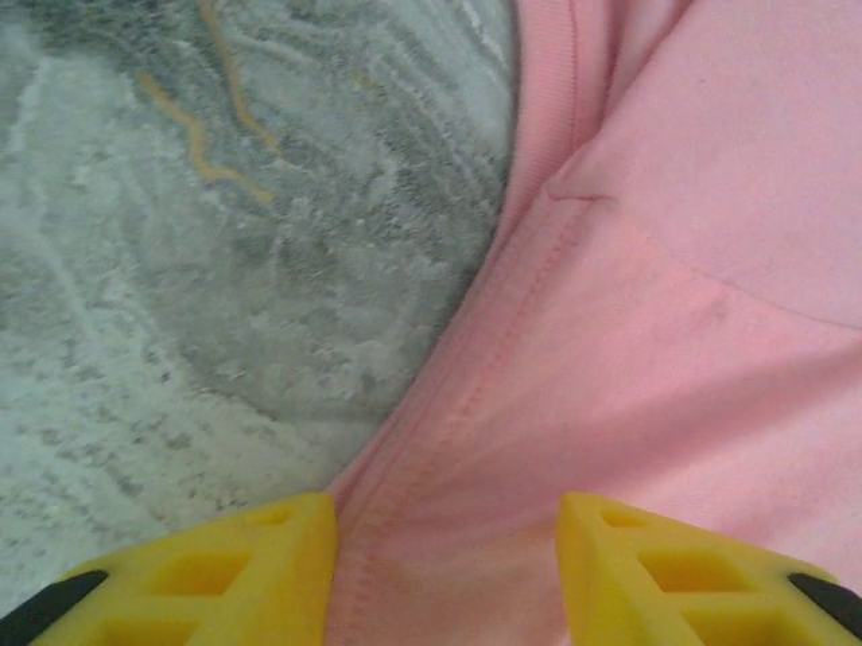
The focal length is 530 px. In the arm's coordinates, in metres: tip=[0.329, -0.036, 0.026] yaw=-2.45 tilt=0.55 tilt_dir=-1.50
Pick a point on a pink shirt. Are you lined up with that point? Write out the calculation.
Pink shirt: at (674, 337)
Going straight down, the gripper lands at: (428, 504)
Offset right in the image: about 0.057 m
Offset up in the image: about 0.032 m
Image right, in the arm's axes = (cos(yaw), sin(yaw)) = (cos(-2.45), sin(-2.45)) = (-0.770, -0.638)
Image up, in the arm's axes = (-sin(yaw), cos(yaw)) = (0.638, -0.770)
Move = offset right * image right + offset up * image up = 0.057 * (-0.770, -0.638) + 0.032 * (0.638, -0.770) = (-0.023, -0.061) m
New position = tip + move = (0.329, -0.036) + (-0.023, -0.061) = (0.306, -0.097) m
Length of the move = sqrt((-0.023)^2 + (-0.061)^2) = 0.065 m
Lined up (within 0.02 m)? 0.065 >= 0.02, so no
